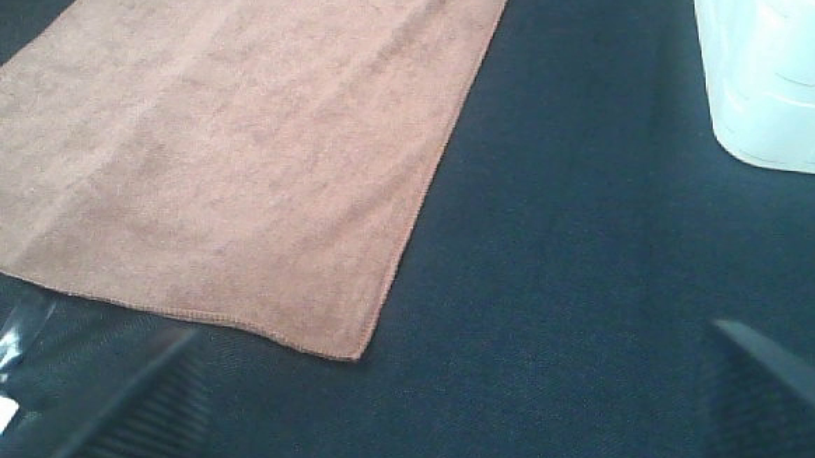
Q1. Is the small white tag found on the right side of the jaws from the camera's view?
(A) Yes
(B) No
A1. B

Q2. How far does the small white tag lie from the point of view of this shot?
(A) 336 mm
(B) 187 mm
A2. A

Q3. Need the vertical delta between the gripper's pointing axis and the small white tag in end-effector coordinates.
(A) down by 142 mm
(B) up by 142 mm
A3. A

